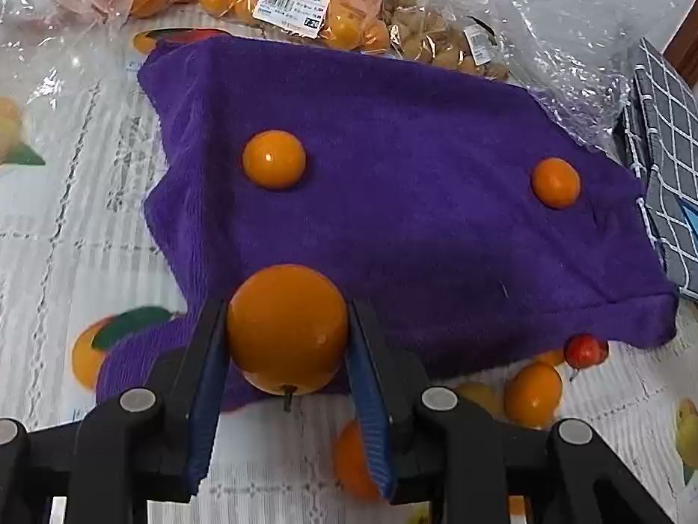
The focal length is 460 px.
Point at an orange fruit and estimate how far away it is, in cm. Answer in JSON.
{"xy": [286, 317], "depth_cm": 10.6}
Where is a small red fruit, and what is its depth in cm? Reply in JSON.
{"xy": [586, 350], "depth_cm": 22.6}
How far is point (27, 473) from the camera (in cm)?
6.0
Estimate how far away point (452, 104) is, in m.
0.344
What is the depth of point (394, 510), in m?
0.171
